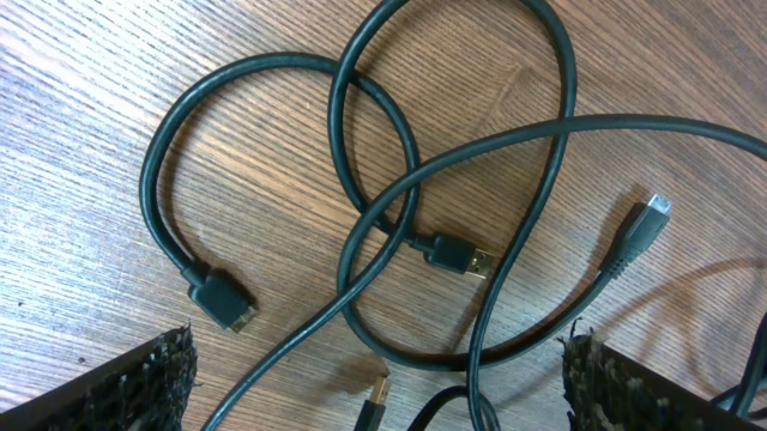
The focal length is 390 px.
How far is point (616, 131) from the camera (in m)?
0.174
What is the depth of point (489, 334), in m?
0.196
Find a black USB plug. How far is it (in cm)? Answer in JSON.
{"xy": [645, 220], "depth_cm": 18.1}
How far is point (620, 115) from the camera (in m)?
0.144
